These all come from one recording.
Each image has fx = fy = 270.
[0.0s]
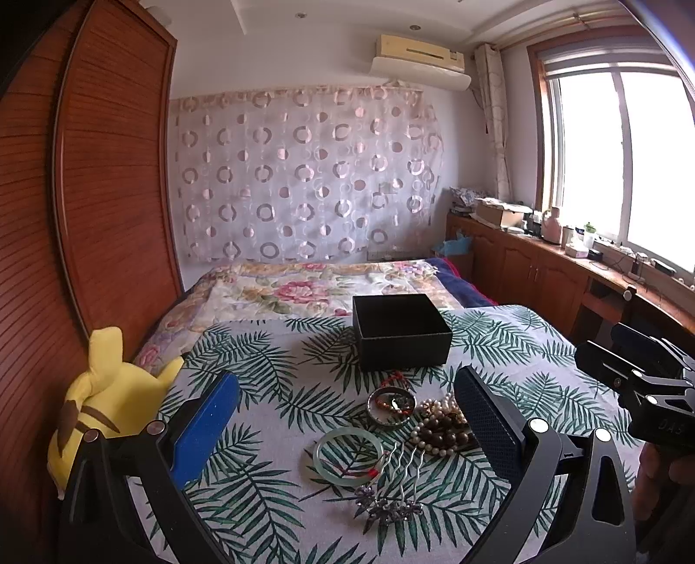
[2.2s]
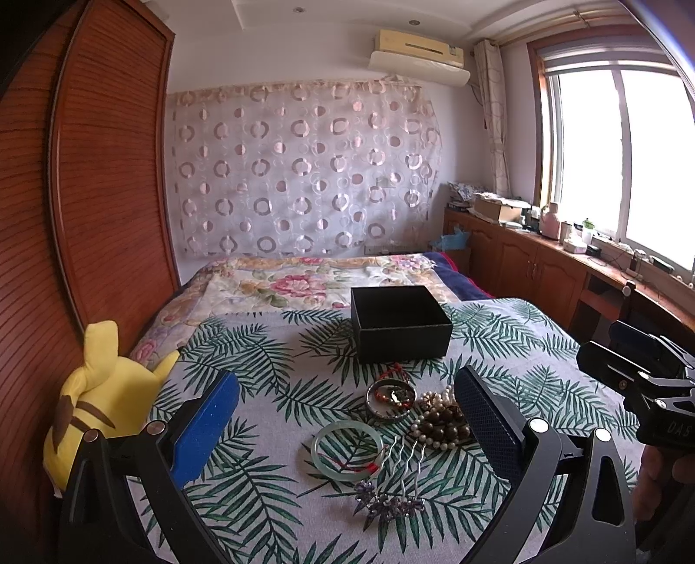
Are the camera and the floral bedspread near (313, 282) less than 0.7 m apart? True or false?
false
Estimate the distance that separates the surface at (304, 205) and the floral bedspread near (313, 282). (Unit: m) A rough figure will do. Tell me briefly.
About 1.02 m apart.
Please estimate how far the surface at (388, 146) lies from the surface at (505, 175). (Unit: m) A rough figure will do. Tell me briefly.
Somewhere around 1.02 m.
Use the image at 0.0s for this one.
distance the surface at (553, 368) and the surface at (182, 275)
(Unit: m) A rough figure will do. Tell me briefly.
approx 2.55 m
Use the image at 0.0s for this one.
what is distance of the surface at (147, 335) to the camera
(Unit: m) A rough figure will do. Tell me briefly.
0.88 m or so.
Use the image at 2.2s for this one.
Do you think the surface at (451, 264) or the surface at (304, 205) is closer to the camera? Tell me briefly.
Looks like the surface at (451, 264).
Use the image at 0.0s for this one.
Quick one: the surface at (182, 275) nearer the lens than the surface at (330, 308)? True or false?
false
